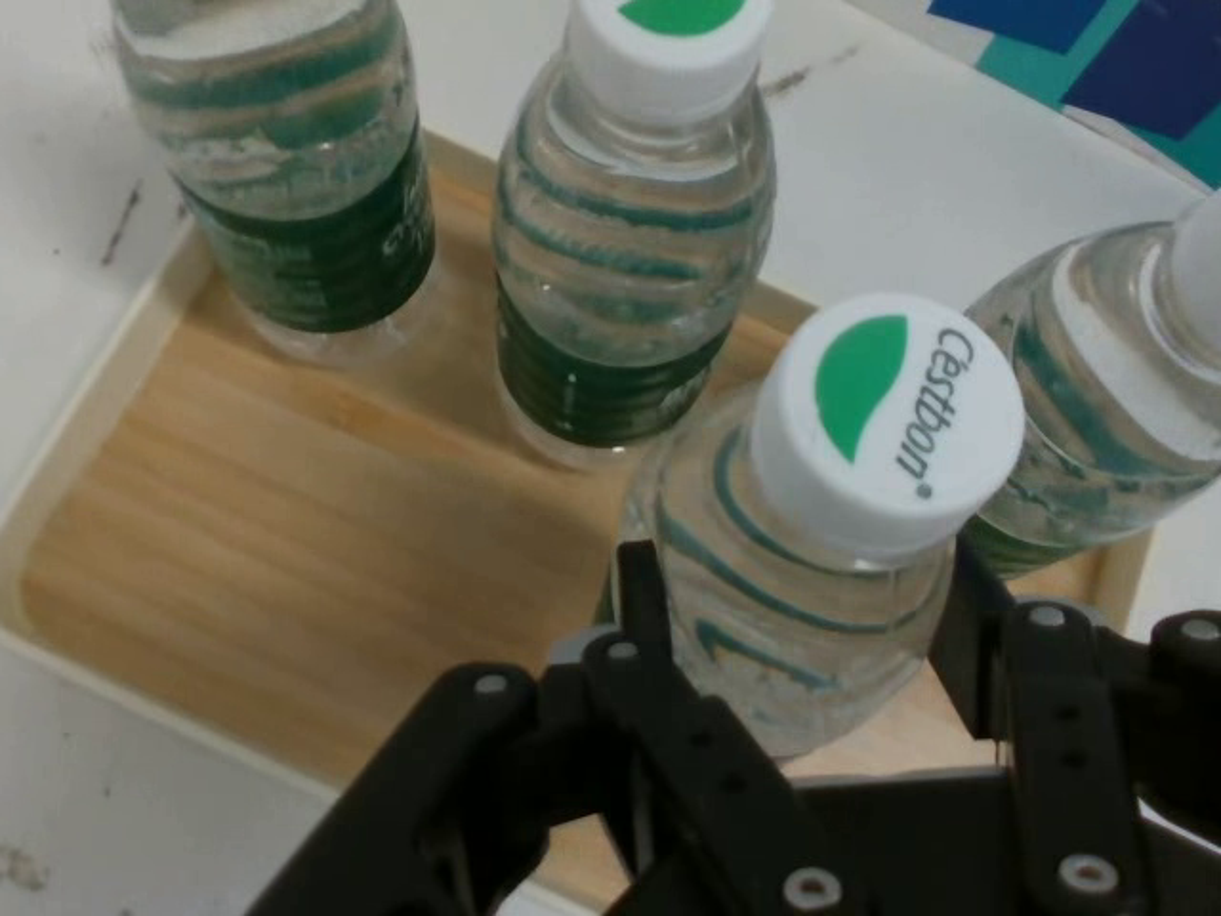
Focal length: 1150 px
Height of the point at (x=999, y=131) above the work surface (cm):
0.0
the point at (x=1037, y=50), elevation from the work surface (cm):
2.2
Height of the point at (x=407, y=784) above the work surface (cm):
21.6
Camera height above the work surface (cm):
34.3
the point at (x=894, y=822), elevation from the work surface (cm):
22.7
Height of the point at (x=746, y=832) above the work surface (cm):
23.7
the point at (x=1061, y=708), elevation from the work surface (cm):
22.5
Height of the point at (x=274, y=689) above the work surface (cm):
0.0
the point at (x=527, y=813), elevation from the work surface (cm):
19.7
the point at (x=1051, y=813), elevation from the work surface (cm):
23.9
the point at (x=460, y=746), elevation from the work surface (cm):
21.1
